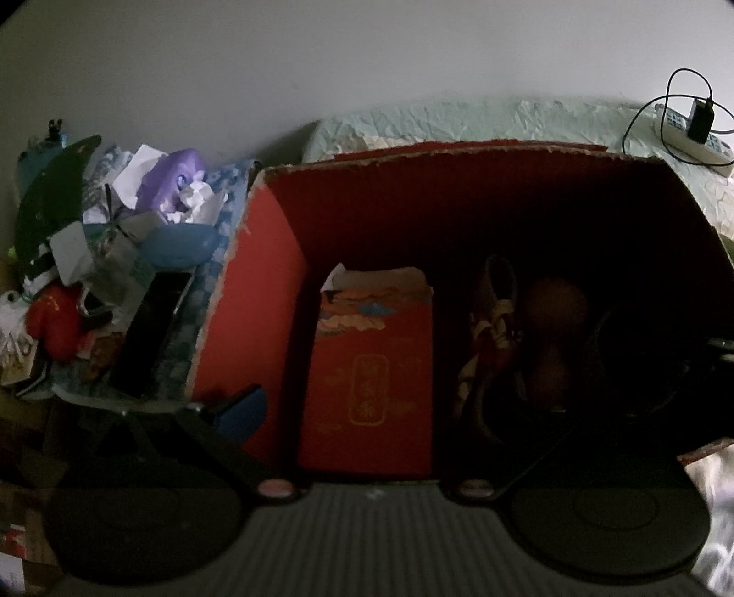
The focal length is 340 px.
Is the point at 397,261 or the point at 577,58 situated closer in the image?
the point at 397,261

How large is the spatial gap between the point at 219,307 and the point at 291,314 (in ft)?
0.309

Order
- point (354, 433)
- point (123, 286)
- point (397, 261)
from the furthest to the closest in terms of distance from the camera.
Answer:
point (123, 286) > point (397, 261) > point (354, 433)

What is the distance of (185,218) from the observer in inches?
16.54

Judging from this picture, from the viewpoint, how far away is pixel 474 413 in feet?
0.626

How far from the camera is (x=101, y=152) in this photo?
390mm

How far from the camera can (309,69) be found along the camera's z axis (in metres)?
0.441

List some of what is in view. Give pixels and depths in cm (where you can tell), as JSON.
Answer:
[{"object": "dark brown toy", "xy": [555, 340], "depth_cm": 20.5}, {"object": "red cardboard box", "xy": [257, 294], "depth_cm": 19.7}, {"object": "purple toy", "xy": [175, 179], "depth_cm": 42.1}, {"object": "striped cord", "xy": [486, 331]}, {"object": "red toy", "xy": [55, 322]}]

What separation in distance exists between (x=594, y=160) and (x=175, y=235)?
45.8 cm

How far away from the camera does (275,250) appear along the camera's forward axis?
0.224m

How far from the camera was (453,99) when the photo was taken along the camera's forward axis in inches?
18.96

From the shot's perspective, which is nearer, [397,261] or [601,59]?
[397,261]

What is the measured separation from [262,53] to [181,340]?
0.446 m

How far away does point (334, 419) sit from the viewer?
195mm

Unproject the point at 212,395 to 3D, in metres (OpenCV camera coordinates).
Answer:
(-0.076, 0.044, 0.141)

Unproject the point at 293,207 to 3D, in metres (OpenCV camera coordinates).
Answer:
(-0.058, -0.068, 0.233)

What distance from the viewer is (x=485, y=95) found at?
1.536 feet

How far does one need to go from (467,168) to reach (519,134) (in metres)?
0.296
